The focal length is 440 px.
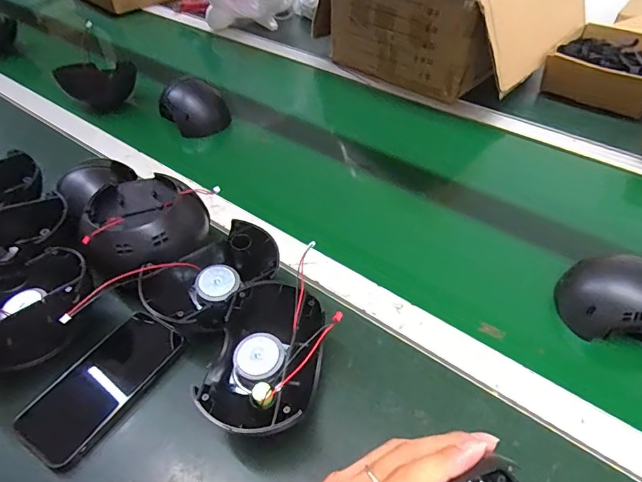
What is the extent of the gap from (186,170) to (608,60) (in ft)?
2.573

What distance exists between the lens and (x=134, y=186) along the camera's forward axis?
51.6cm

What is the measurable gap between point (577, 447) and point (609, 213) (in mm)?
530

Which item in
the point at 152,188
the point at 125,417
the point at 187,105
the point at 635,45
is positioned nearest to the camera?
the point at 125,417

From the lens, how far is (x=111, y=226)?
444 mm

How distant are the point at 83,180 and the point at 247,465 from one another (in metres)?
0.406

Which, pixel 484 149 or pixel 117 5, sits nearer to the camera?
pixel 484 149

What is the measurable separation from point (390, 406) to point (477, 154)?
618 mm

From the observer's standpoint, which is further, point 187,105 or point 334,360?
point 187,105

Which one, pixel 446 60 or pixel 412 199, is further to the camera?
pixel 412 199

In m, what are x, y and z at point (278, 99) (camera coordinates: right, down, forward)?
(-0.113, -0.381, 1.194)

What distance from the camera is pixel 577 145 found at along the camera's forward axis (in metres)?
0.711

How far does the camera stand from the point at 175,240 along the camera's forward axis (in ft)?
1.519

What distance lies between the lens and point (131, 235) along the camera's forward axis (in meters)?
0.439

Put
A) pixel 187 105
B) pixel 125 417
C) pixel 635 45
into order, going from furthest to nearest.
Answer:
pixel 635 45
pixel 187 105
pixel 125 417

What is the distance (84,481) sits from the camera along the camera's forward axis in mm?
362

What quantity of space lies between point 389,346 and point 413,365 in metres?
0.031

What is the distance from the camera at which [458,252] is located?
39.57 inches

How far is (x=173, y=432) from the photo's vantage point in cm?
38.2

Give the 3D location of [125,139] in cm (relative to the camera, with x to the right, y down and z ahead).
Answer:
(-36.7, -18.9, 83.7)

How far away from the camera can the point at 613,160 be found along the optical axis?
69.3 centimetres

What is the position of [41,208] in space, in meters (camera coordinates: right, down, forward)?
(-0.331, -0.038, 0.531)

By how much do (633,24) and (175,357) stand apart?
1388 mm
